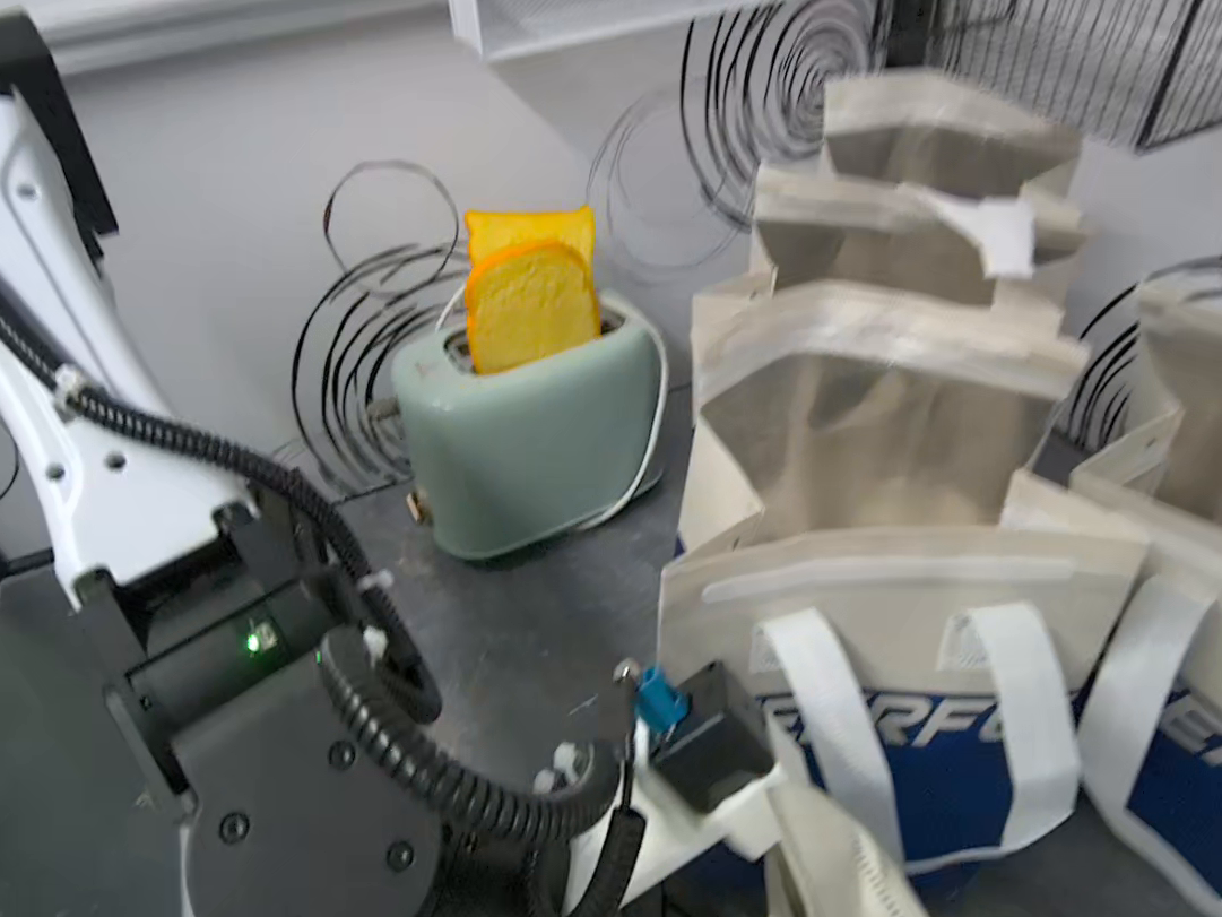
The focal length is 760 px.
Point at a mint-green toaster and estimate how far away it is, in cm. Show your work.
Position in the image: (533, 446)
Opposite edges: (409, 455), (662, 400)
Apparent size = √((662 − 409)² + (455 − 400)²) = 259 px
Physical size ≈ 22.0 cm
Distance from the camera = focal length × physical size / apparent size = 760 × 22.0 / 259 = 64.6 cm
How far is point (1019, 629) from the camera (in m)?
0.304
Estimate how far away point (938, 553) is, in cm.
31.2
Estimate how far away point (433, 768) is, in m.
0.177
